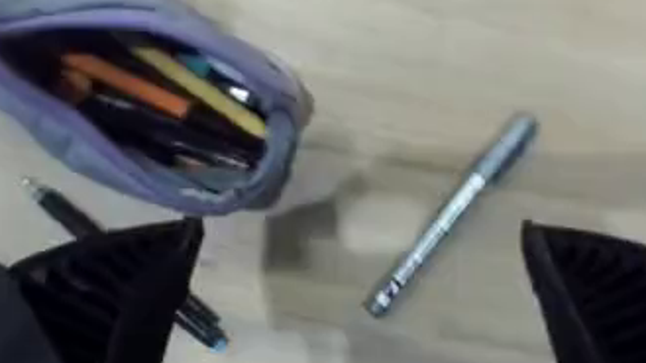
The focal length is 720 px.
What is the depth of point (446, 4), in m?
0.41
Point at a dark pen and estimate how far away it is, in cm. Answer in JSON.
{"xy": [69, 214], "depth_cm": 40.5}
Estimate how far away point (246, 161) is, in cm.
37.8
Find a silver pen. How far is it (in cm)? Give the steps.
Location: (452, 212)
Edges: (369, 312), (532, 116)
Size in pixels = √((532 − 369)² + (312 − 116)²) = 255 px
Actual size ≈ 14.1 cm
Depth = focal length × actual size / size in pixels = 720 × 14.1 / 255 = 39.8 cm
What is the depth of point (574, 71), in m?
0.41
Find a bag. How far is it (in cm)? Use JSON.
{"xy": [108, 93], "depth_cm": 37.8}
